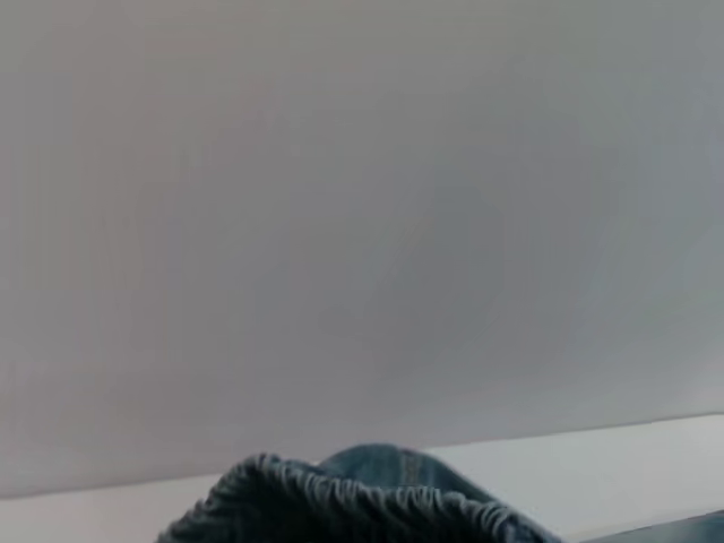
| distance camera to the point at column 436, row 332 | 0.418 meters |
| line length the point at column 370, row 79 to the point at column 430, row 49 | 0.031 meters |
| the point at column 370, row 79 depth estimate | 0.311 meters |
